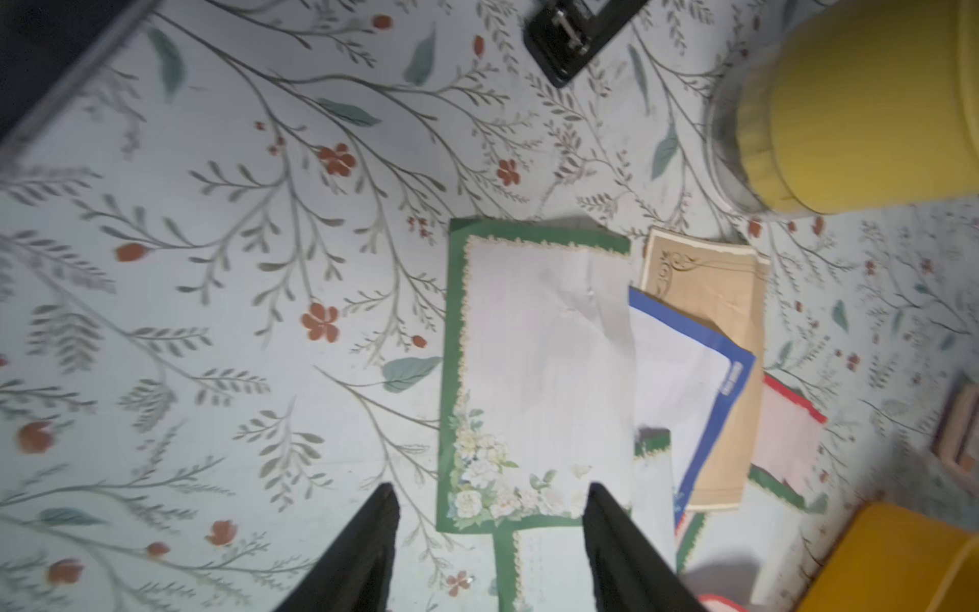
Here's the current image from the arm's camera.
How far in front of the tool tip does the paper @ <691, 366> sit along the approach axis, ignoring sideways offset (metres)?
0.127 m
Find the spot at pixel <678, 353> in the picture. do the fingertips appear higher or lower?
lower
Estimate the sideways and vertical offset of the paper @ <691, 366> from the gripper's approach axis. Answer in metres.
right 0.137 m, down 0.051 m
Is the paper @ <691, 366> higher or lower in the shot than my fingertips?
higher
